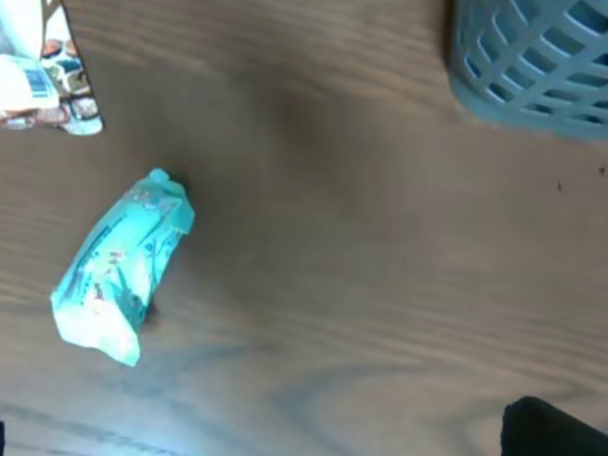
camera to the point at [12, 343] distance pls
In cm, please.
roughly 31.1 cm
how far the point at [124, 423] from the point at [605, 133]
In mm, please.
roughly 389 mm
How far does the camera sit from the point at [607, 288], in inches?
roughly 15.6 in
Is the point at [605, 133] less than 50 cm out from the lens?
yes
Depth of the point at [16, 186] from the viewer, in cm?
roughly 33.2 cm
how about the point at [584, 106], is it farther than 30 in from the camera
no
